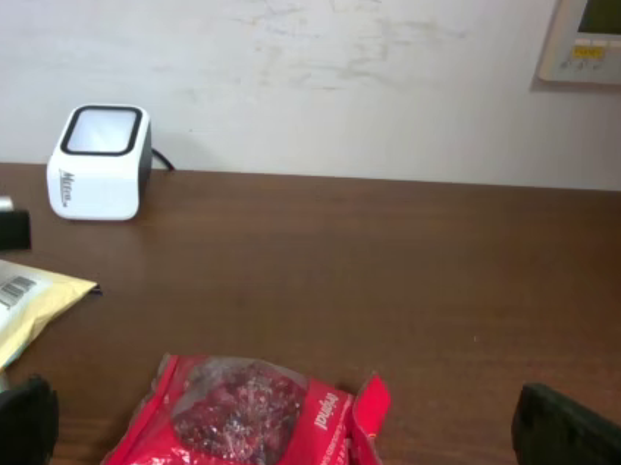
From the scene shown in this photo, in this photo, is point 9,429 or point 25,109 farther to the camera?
point 25,109

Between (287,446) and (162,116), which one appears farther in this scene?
(162,116)

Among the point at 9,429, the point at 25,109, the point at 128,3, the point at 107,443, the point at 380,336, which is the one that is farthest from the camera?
the point at 25,109

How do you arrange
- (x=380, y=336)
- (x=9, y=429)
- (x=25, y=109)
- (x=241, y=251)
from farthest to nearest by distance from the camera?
(x=25, y=109) > (x=241, y=251) > (x=380, y=336) > (x=9, y=429)

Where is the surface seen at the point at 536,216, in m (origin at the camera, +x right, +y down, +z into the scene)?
(0.271, -0.020, 0.586)

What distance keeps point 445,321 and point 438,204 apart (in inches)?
8.94

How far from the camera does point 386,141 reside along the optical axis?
61.6 centimetres

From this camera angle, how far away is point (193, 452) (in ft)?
0.755

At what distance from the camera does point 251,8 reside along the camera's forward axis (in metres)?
0.527

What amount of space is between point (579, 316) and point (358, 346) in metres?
0.201

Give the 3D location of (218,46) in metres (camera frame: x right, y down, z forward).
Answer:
(-0.108, -0.216, 0.545)

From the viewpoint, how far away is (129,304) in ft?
1.228

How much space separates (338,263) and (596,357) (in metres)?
0.218

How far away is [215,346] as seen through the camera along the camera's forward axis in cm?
34.3

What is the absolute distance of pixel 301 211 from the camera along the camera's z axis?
54.1cm

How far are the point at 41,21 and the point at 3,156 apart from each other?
18.6 centimetres

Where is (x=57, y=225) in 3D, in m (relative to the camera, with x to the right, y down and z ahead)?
(-0.257, -0.007, 0.469)

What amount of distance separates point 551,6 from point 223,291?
0.475 metres

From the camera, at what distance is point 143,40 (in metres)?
0.537

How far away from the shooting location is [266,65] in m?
0.559

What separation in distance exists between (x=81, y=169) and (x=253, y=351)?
26.3 cm

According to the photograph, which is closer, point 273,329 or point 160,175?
point 273,329

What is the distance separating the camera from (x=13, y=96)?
1.829 ft
